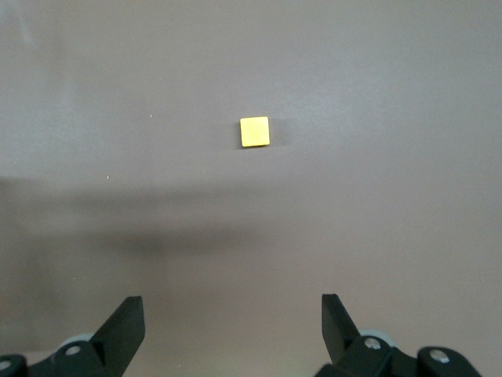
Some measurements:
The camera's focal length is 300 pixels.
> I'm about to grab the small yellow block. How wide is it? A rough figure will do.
I'd say 5 centimetres.
